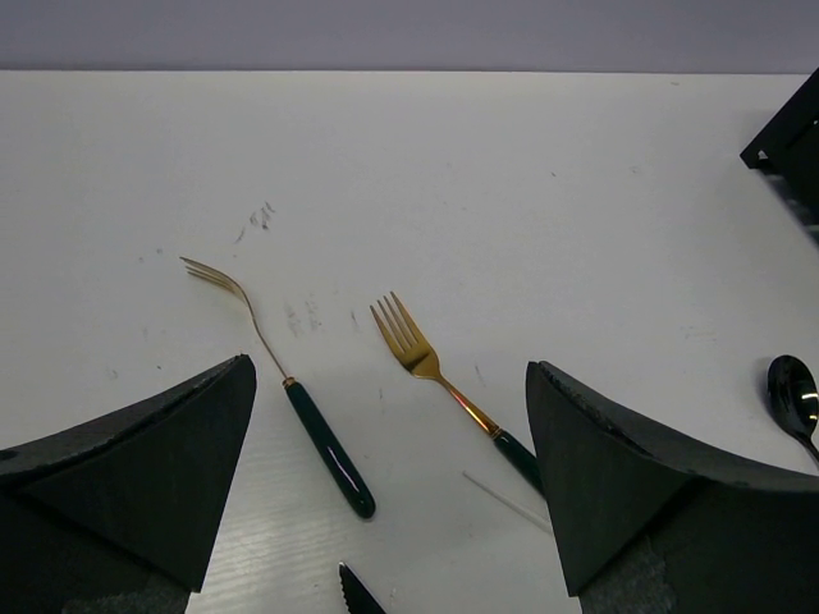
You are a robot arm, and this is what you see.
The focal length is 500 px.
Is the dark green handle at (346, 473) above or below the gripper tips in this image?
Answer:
below
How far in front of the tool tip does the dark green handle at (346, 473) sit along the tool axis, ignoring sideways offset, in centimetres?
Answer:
2.0 cm
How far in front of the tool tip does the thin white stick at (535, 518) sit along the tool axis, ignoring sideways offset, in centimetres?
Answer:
0.6 cm
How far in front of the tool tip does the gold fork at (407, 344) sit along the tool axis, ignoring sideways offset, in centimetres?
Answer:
10.3 cm
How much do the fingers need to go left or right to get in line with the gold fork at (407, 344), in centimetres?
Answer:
0.4 cm right
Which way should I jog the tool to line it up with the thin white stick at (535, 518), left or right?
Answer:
right
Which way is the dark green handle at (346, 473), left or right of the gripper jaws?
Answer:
left
